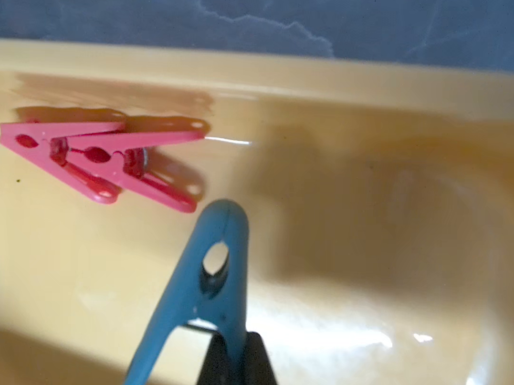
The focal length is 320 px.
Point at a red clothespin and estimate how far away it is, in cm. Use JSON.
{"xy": [93, 156], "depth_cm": 11.9}
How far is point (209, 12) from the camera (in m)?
0.12
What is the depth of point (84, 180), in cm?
12.0
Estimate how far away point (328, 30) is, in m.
0.11
